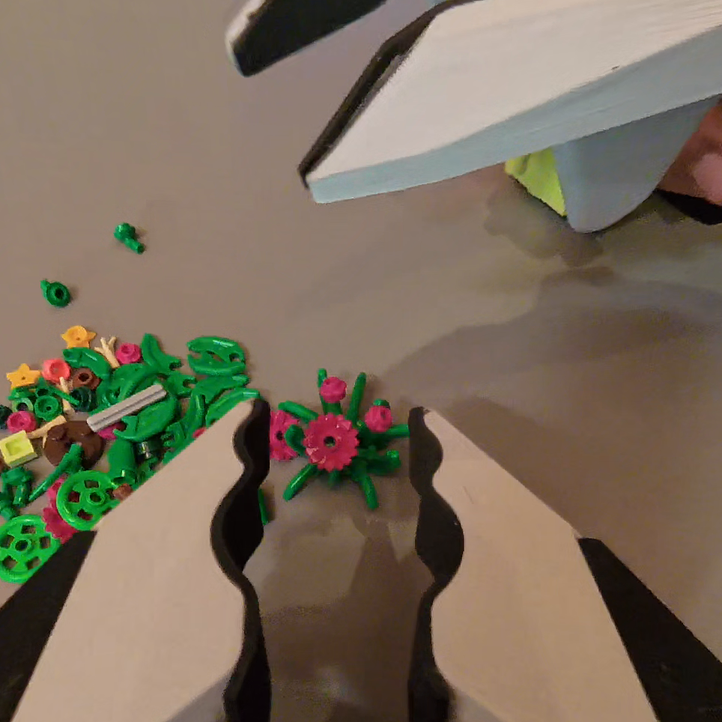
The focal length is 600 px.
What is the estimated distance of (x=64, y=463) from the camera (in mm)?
162

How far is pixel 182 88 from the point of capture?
27.2 cm

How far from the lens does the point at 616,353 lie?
0.212m

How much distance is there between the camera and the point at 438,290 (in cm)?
22.2

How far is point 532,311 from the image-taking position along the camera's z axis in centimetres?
22.0

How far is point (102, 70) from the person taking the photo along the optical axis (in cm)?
27.4

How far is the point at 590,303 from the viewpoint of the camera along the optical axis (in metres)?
0.224

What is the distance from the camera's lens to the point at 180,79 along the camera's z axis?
27.5 centimetres
